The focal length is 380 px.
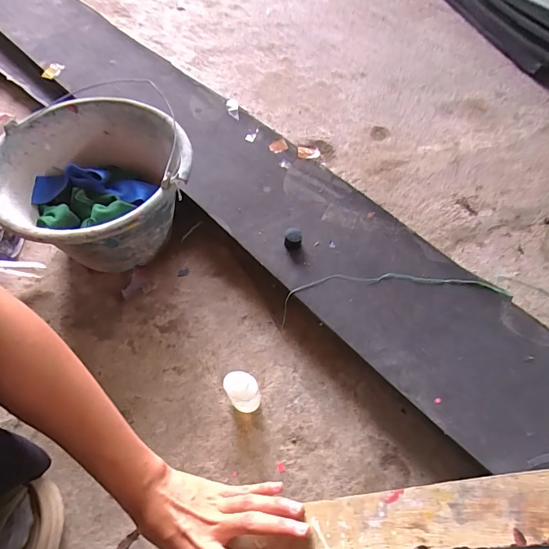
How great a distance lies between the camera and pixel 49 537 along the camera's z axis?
1.265 ft

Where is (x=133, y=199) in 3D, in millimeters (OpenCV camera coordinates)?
(-205, -109, 550)

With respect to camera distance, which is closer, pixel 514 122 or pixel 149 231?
pixel 149 231

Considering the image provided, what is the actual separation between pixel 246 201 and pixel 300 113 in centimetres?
33.1

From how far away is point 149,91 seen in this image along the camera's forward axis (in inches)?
21.63

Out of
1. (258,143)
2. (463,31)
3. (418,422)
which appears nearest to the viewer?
(418,422)

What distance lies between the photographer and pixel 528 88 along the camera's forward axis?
0.88m

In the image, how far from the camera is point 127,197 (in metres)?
0.55

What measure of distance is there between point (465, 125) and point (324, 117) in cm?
30.2

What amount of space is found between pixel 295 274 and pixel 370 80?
60.0 centimetres

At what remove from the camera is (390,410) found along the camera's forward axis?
49.0 cm

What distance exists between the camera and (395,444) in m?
0.47

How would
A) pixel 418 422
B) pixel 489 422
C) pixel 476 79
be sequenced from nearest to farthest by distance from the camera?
pixel 489 422 → pixel 418 422 → pixel 476 79

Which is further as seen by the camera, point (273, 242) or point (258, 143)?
point (258, 143)

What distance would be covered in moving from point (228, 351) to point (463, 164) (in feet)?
1.88

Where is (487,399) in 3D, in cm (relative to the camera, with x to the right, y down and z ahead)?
(25.2, 14.8, 44.8)

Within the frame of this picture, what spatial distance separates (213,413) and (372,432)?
201 millimetres

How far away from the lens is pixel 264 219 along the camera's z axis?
0.57 m

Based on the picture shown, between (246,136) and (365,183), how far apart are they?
229 millimetres

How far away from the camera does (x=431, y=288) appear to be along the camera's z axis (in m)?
0.52

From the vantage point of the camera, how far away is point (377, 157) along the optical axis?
2.396 feet

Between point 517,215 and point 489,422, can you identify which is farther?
point 517,215

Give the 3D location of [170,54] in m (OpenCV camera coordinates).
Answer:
(-0.239, -0.505, 0.870)
